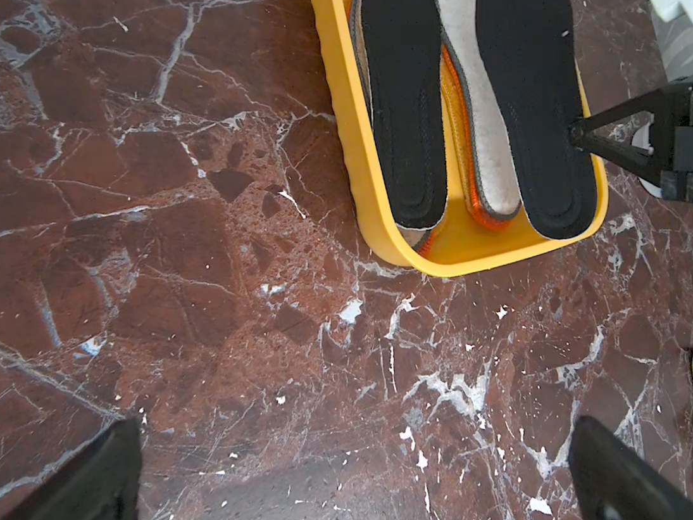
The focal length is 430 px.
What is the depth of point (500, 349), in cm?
39.2
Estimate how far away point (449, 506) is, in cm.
33.8
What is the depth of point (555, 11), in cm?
34.9
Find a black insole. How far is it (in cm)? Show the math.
Position in the image: (522, 18)
Edge pixels: (494, 92), (577, 80)
Apparent size = √((577 − 494)² + (92 − 80)²) = 84 px
True size ≈ 6.8 cm
Depth = focal length × true size ÷ apparent size = 430 × 6.8 ÷ 84 = 34.8 cm
